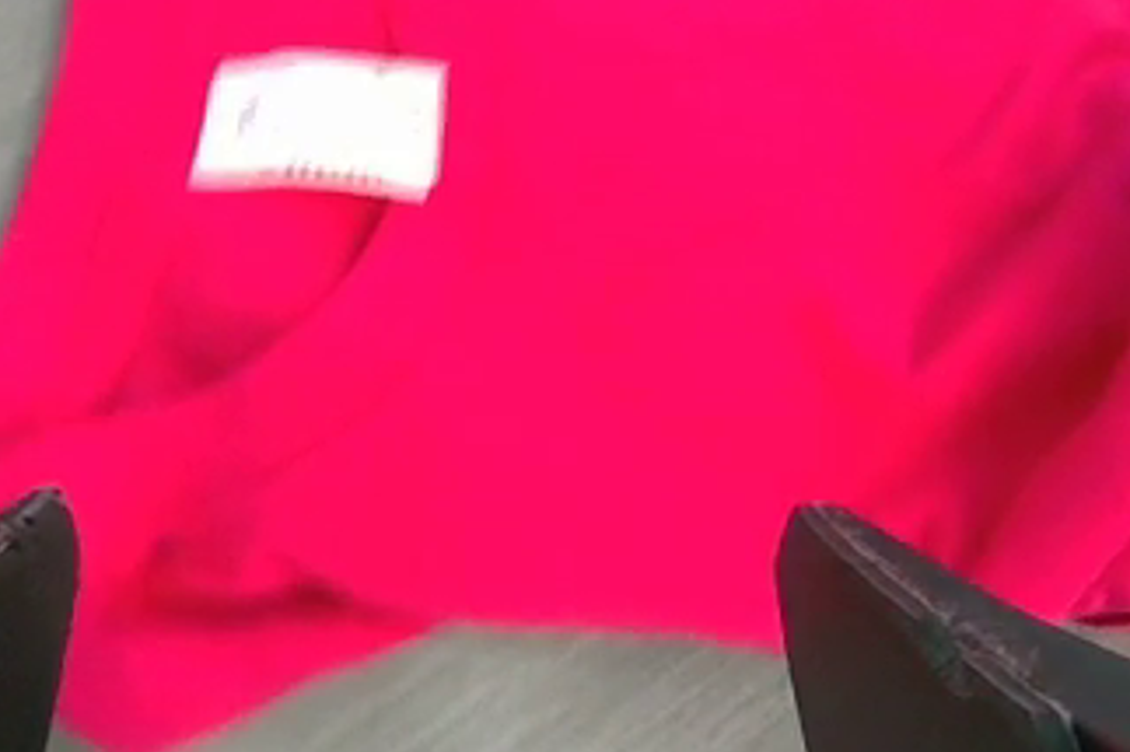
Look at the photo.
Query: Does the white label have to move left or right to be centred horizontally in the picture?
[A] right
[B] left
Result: A
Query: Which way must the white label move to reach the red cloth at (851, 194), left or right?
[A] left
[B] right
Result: B
